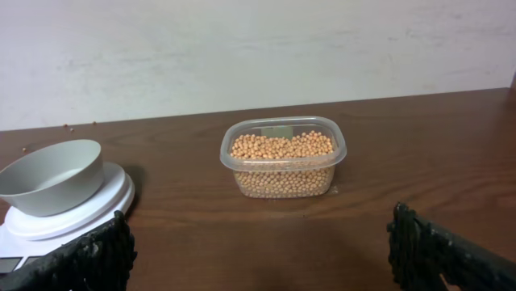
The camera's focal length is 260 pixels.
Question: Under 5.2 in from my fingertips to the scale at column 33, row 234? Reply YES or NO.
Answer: NO

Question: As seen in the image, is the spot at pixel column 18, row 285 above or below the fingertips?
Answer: below

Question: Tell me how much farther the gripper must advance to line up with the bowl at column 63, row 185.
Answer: 17.2 cm

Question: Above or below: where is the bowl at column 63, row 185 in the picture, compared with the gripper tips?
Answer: above

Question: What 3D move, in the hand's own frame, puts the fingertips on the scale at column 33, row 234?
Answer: left by 25.1 cm, down by 14.3 cm and forward by 14.9 cm

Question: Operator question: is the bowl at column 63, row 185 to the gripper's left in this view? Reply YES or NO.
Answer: YES

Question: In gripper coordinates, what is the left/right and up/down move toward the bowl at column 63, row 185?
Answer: left by 21.7 cm and down by 9.2 cm

